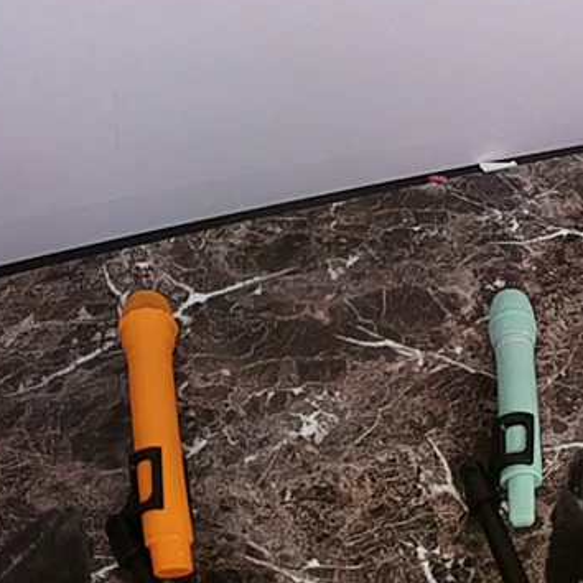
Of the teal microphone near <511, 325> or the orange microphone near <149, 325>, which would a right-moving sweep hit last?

the teal microphone

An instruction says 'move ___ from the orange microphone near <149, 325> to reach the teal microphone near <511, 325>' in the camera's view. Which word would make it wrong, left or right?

left

